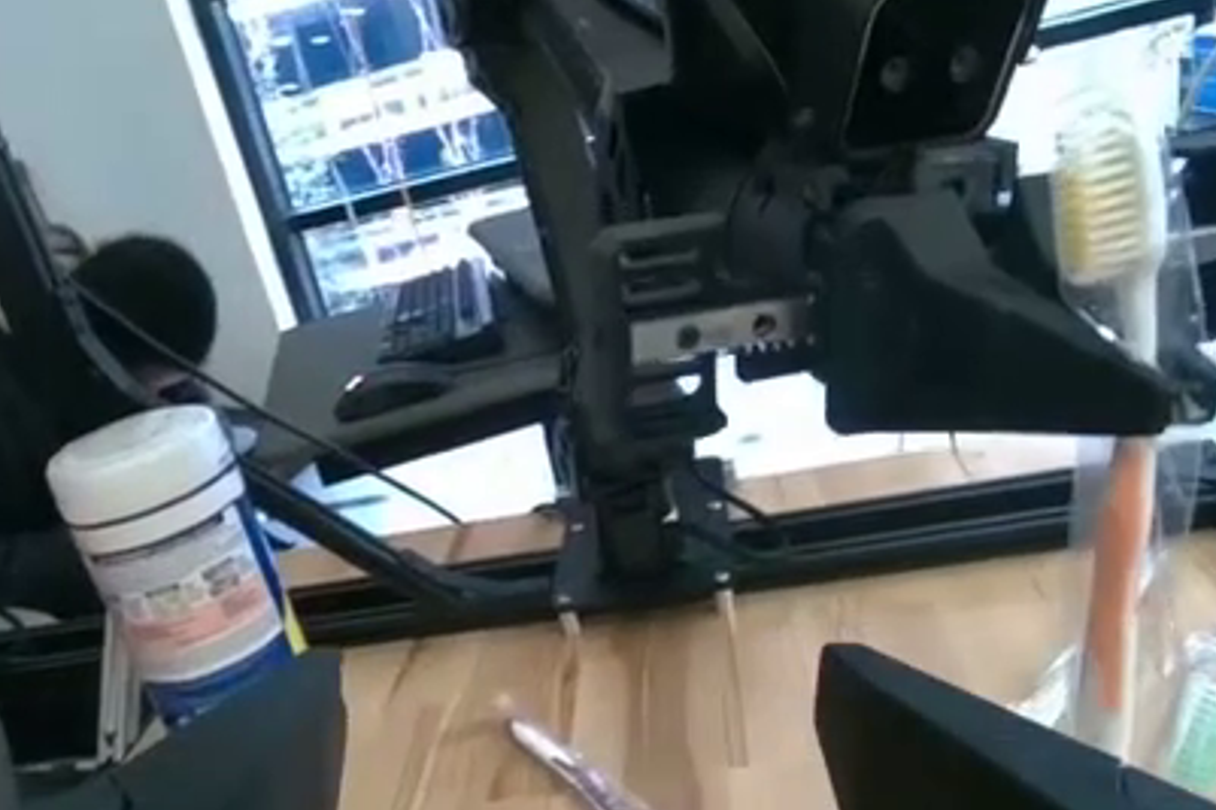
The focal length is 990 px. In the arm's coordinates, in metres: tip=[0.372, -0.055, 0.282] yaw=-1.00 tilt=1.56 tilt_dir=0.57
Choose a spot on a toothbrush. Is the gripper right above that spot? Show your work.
Toothbrush: at (1108, 177)
Spot straight below the gripper: below the image
Error right in the image: about 0.110 m
Error up in the image: about 0.098 m
Image right, in the arm's axes = (cos(yaw), sin(yaw)) = (cos(-1.00), sin(-1.00)) = (0.540, -0.841)
Image up, in the arm's axes = (-sin(yaw), cos(yaw)) = (0.841, 0.540)
Move = error right * image right + error up * image up = 0.110 * (0.540, -0.841) + 0.098 * (0.841, 0.540) = (0.142, -0.040) m
Target = tip + move = (0.372, -0.055) + (0.142, -0.040) = (0.514, -0.095) m
Distance to move = sqrt(0.142^2 + (-0.040)^2) = 0.148 m
Lined up (within 0.02 m)? 0.148 >= 0.02, so no
